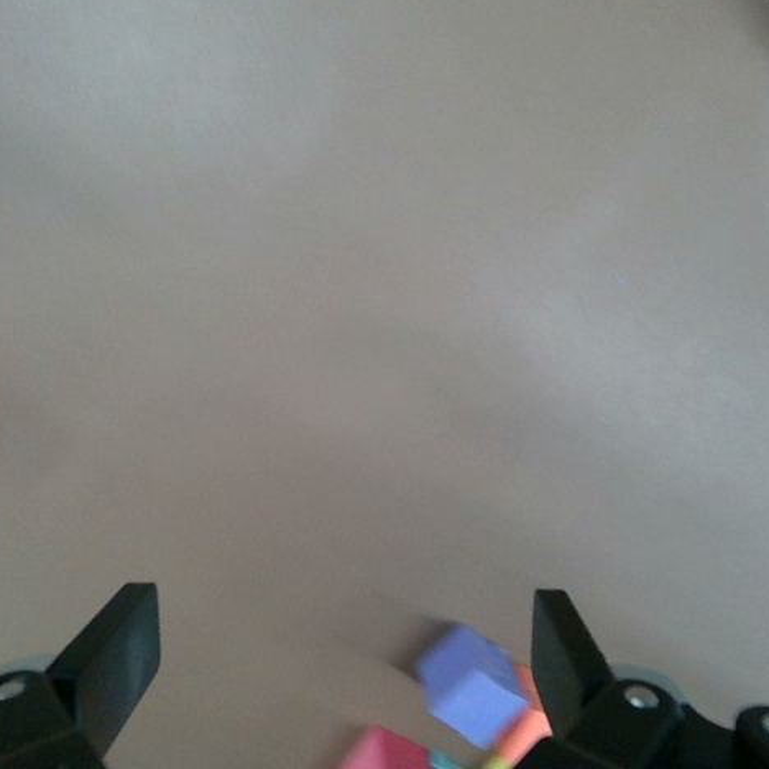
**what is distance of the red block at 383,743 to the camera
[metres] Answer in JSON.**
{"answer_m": 0.588}

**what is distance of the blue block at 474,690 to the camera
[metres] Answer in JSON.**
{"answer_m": 0.524}

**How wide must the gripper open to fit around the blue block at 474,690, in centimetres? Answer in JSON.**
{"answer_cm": 9.0}

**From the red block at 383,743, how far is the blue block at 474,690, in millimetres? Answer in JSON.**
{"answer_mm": 128}

